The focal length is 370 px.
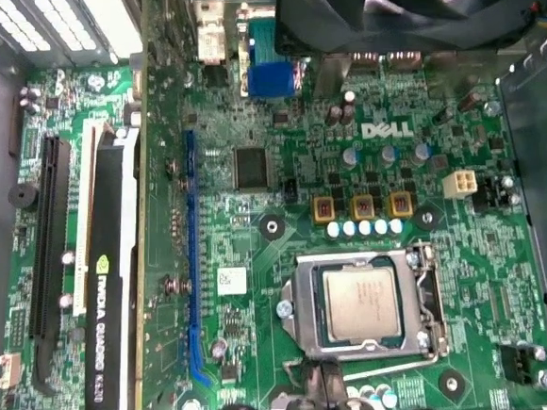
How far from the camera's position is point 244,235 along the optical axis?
0.175m

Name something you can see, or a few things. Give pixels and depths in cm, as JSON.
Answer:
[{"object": "motherboard", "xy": [258, 250], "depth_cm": 17.3}, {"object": "cpu", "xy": [360, 303], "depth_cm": 16.4}, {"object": "graphics card", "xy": [107, 260], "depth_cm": 10.0}]

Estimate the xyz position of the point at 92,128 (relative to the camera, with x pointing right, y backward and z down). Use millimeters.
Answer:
(-81, -168, -34)

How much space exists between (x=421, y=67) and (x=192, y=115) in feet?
0.399

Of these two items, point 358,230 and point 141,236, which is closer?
point 141,236

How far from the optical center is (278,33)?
12.7 cm

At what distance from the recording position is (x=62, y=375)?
15.8cm

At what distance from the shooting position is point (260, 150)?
0.183 metres

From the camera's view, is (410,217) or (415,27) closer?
(415,27)

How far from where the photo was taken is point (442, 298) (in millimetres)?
172

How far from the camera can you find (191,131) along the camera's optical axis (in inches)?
6.90

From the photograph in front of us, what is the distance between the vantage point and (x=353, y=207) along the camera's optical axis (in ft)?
0.566

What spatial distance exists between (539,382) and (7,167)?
26.5cm

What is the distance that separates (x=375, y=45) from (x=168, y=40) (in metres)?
0.078

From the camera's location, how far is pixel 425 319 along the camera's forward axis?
0.547 ft

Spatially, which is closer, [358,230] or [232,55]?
[358,230]

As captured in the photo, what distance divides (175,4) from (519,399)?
22.4 centimetres

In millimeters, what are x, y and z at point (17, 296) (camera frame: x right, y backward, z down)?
(-113, -164, 41)
